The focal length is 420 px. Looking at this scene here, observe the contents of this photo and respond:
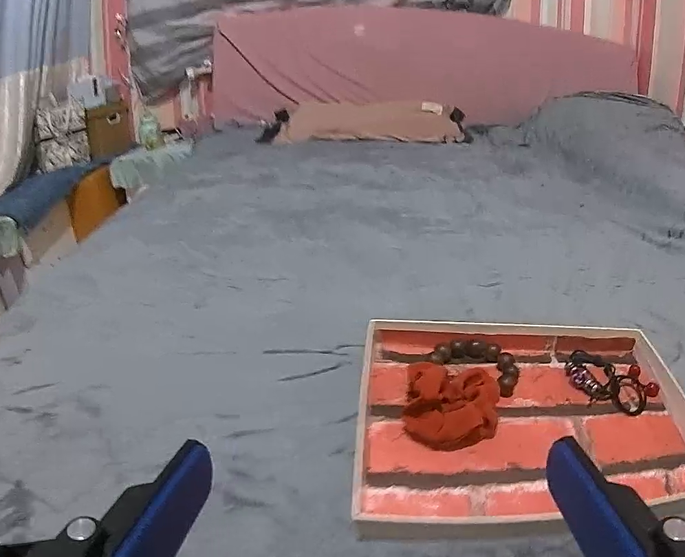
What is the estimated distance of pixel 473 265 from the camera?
62.9 centimetres

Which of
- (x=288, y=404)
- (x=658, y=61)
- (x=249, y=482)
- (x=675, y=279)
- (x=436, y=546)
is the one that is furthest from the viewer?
(x=658, y=61)

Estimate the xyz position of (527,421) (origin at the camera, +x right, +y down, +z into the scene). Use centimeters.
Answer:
(17.4, 13.3, 35.5)

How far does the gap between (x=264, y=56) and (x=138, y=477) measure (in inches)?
70.85

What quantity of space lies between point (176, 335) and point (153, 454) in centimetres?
18.4

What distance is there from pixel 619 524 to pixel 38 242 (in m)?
1.846

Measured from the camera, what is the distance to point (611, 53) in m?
1.526

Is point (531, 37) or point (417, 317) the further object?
point (531, 37)

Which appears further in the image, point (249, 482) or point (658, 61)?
point (658, 61)

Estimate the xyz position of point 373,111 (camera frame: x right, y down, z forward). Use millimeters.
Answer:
(117, -681, 1636)

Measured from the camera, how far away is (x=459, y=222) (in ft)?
2.533

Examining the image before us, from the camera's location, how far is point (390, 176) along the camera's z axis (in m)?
1.027

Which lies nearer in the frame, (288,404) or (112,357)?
(288,404)

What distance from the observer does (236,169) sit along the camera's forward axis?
114.0 cm

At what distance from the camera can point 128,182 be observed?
1.692 metres

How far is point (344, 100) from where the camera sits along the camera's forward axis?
5.679 ft

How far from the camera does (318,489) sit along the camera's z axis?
0.306 m

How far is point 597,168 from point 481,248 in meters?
0.704

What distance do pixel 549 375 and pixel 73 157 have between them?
2046mm

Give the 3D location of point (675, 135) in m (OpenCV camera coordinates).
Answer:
(1.254, -0.595, 1.194)

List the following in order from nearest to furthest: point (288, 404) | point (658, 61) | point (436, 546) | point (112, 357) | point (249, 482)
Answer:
1. point (436, 546)
2. point (249, 482)
3. point (288, 404)
4. point (112, 357)
5. point (658, 61)

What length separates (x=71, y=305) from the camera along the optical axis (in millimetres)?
560

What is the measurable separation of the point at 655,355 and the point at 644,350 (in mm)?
24
